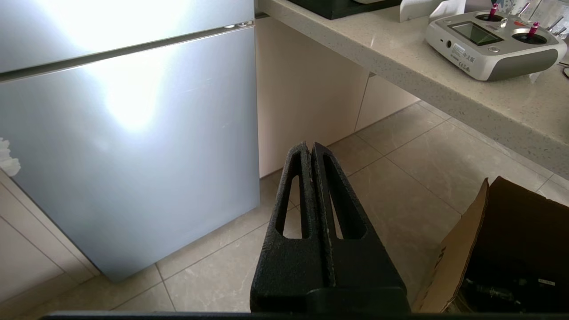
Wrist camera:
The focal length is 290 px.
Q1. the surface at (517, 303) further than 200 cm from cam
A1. nope

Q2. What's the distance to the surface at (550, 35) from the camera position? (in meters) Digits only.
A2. 0.463

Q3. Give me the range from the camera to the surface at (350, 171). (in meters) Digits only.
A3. 1.496

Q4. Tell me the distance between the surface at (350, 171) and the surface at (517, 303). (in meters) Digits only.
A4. 0.829

